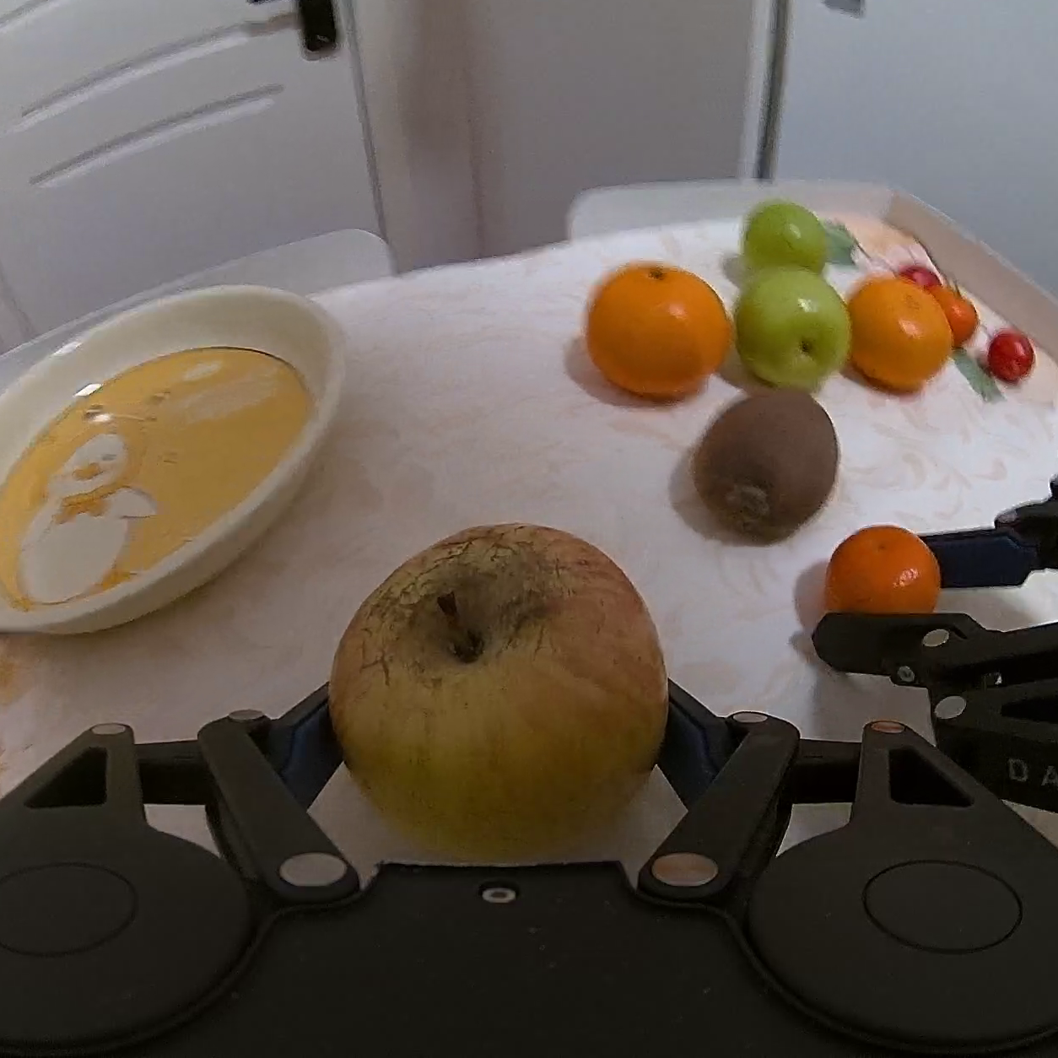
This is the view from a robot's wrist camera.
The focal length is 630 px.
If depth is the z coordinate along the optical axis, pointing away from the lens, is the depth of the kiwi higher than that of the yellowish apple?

yes

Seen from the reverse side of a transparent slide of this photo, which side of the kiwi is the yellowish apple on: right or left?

right

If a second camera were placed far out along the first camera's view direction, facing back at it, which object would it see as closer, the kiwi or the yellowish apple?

the kiwi

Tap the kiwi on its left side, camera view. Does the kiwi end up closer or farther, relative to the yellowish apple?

farther

